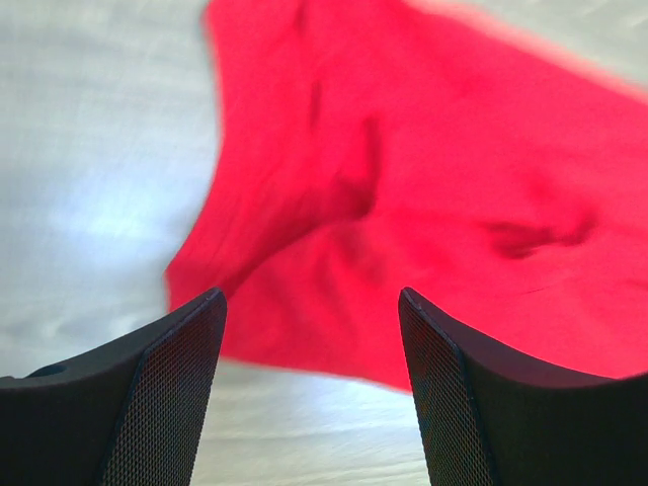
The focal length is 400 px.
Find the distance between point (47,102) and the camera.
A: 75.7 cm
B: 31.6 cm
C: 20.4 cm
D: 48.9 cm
C
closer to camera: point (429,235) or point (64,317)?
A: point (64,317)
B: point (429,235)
A
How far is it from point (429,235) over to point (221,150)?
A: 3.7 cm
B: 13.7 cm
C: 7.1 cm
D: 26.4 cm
B
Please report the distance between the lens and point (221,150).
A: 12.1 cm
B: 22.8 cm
B
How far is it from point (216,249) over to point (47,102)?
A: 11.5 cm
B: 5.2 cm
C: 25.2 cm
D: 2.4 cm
A
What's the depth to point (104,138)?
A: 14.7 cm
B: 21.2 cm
B
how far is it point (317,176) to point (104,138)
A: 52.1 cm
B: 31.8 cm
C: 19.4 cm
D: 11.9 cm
D
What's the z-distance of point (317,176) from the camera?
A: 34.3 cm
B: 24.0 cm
B
